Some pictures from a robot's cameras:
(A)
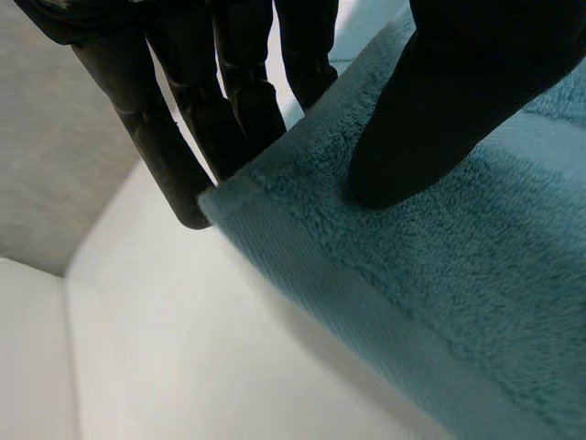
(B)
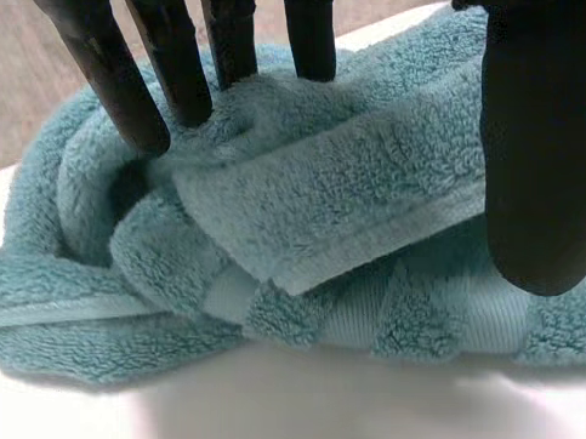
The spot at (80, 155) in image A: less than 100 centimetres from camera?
yes
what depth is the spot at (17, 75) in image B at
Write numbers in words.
fifty-nine centimetres
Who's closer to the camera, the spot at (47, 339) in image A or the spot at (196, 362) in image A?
the spot at (196, 362) in image A
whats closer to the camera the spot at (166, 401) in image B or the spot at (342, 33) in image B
the spot at (166, 401) in image B
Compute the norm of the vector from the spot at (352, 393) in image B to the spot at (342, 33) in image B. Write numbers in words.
sixty-eight centimetres
